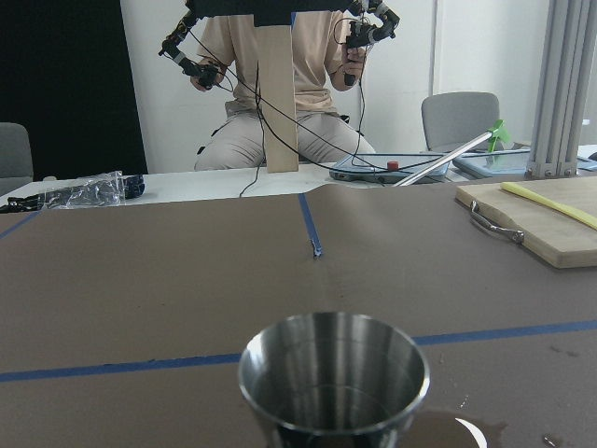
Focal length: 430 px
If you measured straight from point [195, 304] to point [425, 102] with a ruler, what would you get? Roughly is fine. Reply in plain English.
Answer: Looks like 200 cm.
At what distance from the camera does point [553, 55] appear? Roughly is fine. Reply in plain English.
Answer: Its depth is about 60 cm.
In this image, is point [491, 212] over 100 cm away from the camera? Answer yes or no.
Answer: No.
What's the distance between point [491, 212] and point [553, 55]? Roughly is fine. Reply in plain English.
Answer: Approximately 26 cm.
